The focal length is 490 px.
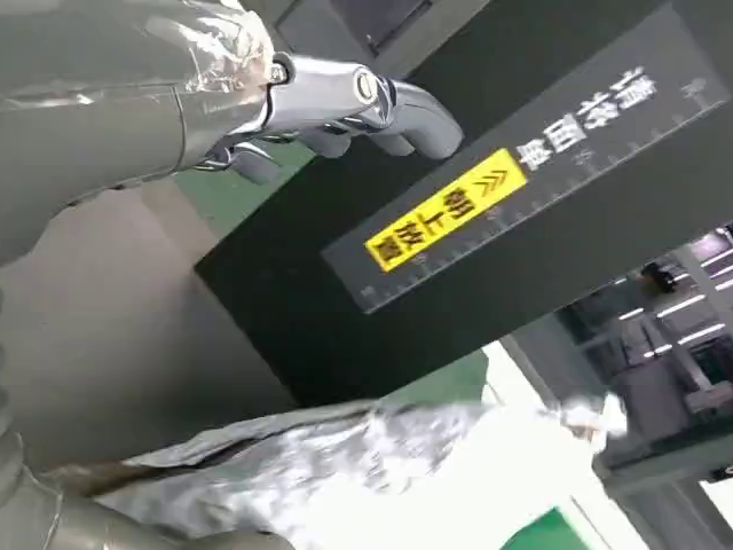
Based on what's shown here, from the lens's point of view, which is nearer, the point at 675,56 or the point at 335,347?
the point at 675,56

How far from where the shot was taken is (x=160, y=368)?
30.0 centimetres

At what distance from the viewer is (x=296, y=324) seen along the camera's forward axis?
34.6 cm

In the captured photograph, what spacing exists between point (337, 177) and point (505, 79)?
107 millimetres

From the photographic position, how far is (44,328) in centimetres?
25.4

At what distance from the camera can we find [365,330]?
1.079 ft

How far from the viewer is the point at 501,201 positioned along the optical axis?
0.890 feet

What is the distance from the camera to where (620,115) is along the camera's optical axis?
0.783 feet

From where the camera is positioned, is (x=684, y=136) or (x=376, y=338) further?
(x=376, y=338)

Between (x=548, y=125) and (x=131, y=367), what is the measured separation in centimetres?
26.8

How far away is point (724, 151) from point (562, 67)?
8.3 centimetres

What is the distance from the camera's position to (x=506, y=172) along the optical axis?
265mm

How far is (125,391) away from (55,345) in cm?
4.5

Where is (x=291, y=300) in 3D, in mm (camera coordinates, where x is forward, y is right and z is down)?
(341, -53, 18)

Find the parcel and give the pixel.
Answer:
(351, 470)

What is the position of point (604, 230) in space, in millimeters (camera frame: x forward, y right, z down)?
(260, 123, -23)

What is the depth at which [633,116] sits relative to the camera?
23.7 centimetres
